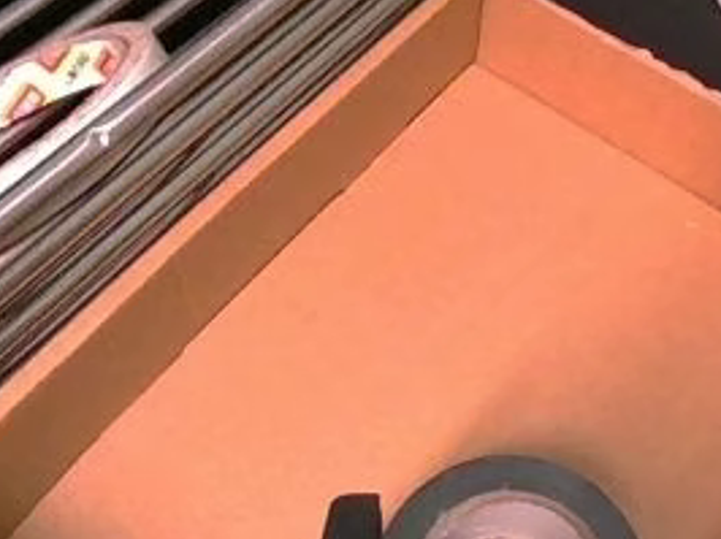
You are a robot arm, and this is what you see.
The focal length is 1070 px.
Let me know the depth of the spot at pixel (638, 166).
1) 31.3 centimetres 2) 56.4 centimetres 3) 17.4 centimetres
1) 31.3 centimetres
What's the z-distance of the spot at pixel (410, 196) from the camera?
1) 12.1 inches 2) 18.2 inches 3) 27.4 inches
1) 12.1 inches
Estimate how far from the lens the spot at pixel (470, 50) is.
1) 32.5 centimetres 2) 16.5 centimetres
1) 32.5 centimetres
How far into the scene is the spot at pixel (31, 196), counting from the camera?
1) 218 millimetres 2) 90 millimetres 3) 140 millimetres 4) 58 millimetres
1) 218 millimetres
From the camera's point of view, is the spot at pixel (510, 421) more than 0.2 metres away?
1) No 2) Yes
2) Yes
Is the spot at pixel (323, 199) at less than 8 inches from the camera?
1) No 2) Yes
1) No
